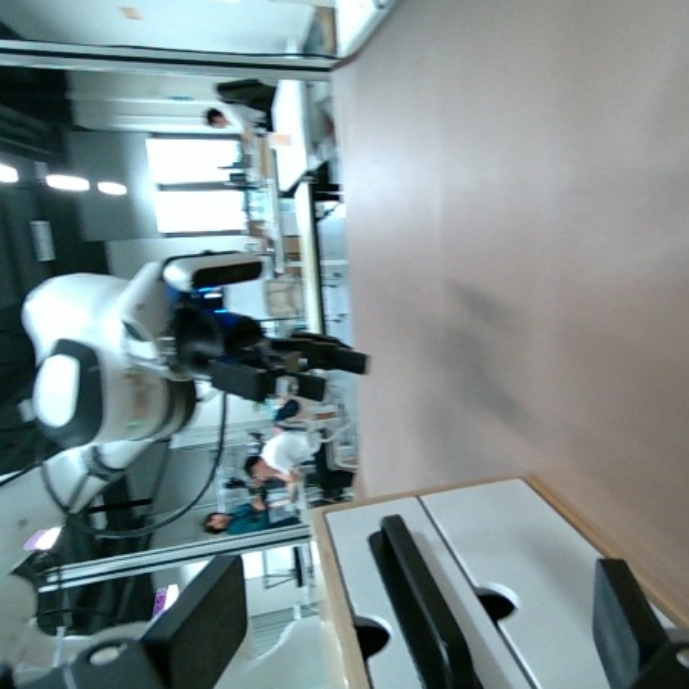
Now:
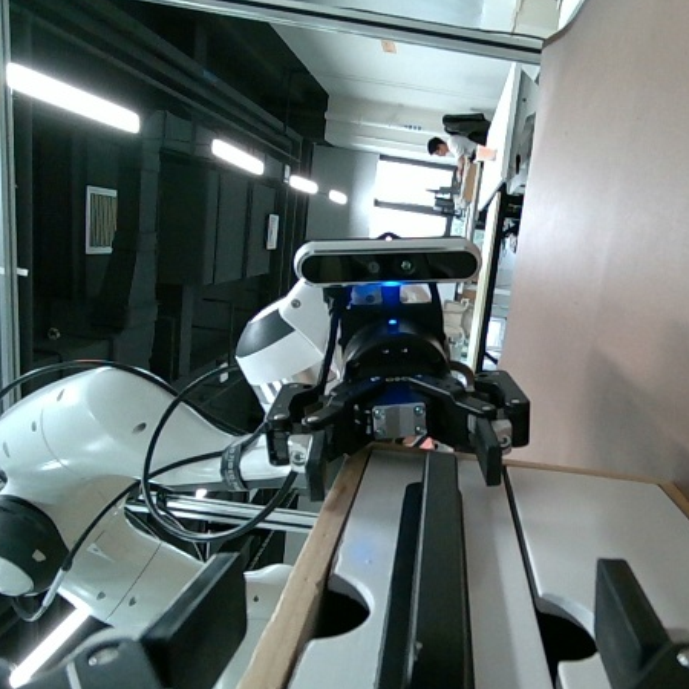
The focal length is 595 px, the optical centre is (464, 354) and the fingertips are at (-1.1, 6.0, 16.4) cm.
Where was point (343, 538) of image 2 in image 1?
[347, 590]
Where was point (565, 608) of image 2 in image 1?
[492, 589]
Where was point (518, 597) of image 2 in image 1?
[464, 591]
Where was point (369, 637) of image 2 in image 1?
[399, 647]
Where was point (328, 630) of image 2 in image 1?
[369, 650]
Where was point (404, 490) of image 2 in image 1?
[368, 542]
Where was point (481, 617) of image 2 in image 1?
[456, 613]
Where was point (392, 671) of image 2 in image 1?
[429, 664]
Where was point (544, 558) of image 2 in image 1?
[470, 558]
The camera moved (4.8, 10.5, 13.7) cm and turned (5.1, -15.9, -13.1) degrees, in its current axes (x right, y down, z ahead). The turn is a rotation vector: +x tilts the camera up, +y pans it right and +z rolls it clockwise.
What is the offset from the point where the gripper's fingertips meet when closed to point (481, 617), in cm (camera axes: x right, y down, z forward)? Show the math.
Same point in image 1: (456, 613)
Lens distortion: small
With the camera's turn undone = (456, 613) rotated by (-5.1, 15.9, 13.1) degrees = (557, 695)
Disparity in y = 695 - 617 = 78 px
Pixels from centre = 695 - 354 = 341 px
Depth = (focal length * move down - pixels from centre * move ahead) / disparity = (595 * 10.5 - 341 * 13.7) / 78 = (6247.5 - 4671.7) / 78 = 1575.8 / 78 = 20.2 cm
Right of the camera = (x - centre x) * depth / focal length = (481 - 464) * 20.2 / 595 = 0.6 cm
Down from the camera = (y - centre y) * depth / focal length = (617 - 354) * 20.2 / 595 = 8.9 cm
From the fingertips = (right, down, depth) - fingertips = (0.6, 8.9, 20.2) - (-1.1, 6.0, 16.4) = (1.7, 2.9, 3.8) cm
Would closing now pinch that exact spot? no
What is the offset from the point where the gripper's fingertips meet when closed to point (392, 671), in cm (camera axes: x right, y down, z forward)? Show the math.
Same point in image 1: (429, 664)
Lens distortion: small
With the camera's turn undone = (429, 664) rotated by (-5.1, 15.9, 13.1) degrees = (516, 739)
Disparity in x = 516 - 392 = 124 px
Pixels from centre = 516 - 464 = 52 px
Depth = (focal length * move right - pixels from centre * move ahead) / disparity = (595 * 4.8 - 52 * 13.7) / 124 = (2856 - 712.4) / 124 = 2143.6 / 124 = 17.3 cm
Right of the camera = (x - centre x) * depth / focal length = (392 - 464) * 17.3 / 595 = -2.1 cm
Down from the camera = (y - centre y) * depth / focal length = (671 - 354) * 17.3 / 595 = 9.2 cm
From the fingertips = (right, down, depth) - fingertips = (-2.1, 9.2, 17.3) - (-1.1, 6.0, 16.4) = (-1.0, 3.2, 0.9) cm
Would closing now pinch that exact spot? no
